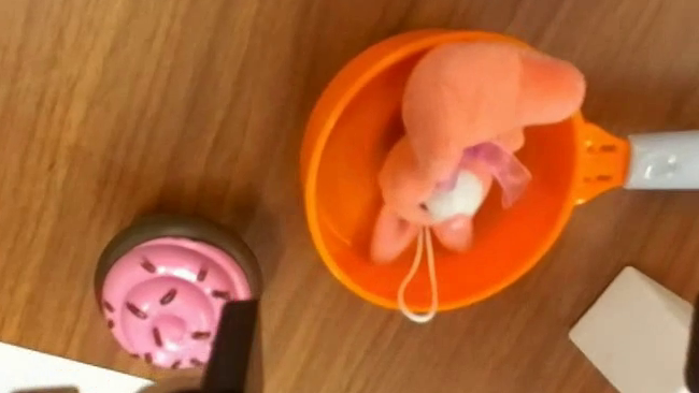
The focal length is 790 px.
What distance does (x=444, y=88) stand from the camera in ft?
0.676

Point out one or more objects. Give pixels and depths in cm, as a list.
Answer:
- salmon plush toy (465, 106): 20.5 cm
- orange pan (339, 177): 25.3 cm
- pink-frosted cupcake (170, 291): 22.1 cm

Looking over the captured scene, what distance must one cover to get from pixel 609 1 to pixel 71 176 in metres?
0.177

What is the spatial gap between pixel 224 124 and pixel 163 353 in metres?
0.074

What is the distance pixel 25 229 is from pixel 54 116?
40mm

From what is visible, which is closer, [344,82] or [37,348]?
[344,82]

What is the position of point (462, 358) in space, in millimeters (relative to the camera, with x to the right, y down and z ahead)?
(43, 62, 298)

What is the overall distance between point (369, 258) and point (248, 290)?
0.149 feet

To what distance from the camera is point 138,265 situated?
0.730ft

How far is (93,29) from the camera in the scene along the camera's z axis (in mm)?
233

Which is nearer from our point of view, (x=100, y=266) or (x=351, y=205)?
(x=100, y=266)

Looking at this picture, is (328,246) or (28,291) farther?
(28,291)

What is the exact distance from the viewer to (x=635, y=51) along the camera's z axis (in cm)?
25.9

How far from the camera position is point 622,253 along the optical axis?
11.36 inches

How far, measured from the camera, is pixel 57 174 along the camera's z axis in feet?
0.816

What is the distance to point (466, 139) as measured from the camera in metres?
0.206

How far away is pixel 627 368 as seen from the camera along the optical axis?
267mm

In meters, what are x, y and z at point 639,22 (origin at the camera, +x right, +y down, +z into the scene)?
(0.092, -0.055, 0.255)
